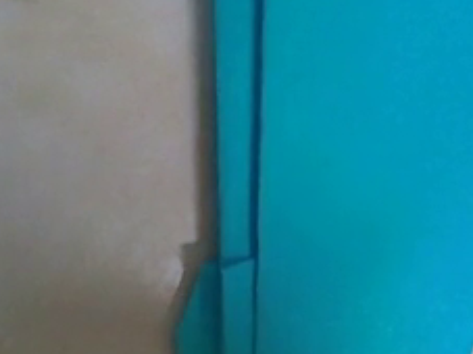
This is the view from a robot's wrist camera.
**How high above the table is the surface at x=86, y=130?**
It's 0.0 centimetres up.

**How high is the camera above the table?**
It's 6.7 centimetres up.

